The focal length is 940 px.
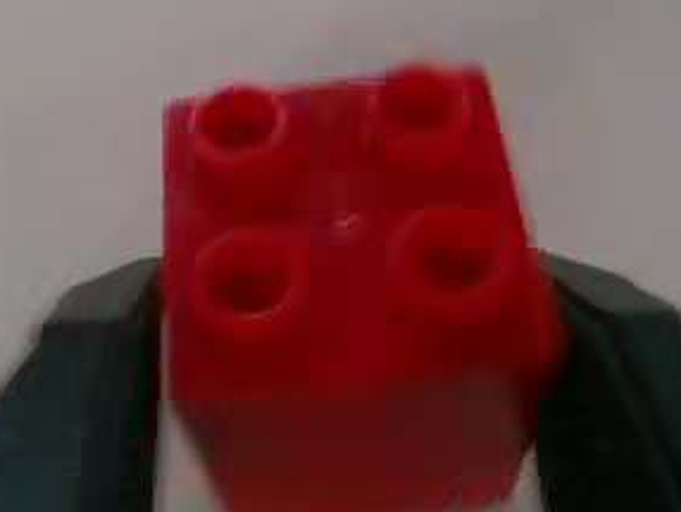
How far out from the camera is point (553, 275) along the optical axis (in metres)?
0.09

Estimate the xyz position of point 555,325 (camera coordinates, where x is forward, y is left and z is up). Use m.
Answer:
(0.080, -0.018, -0.006)

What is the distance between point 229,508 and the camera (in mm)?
93

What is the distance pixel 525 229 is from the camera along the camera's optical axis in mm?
82

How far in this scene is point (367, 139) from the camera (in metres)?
0.09

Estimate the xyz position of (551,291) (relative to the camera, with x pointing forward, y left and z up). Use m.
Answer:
(0.082, -0.018, -0.003)

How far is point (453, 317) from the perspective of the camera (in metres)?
0.08

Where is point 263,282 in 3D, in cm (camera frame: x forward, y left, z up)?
(8.0, 0.7, -0.2)

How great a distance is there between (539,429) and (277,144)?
3.5 cm

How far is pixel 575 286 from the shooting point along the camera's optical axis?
0.277 ft

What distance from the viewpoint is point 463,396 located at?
3.16 inches

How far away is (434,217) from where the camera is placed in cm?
7.9

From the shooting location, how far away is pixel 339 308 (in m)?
0.08
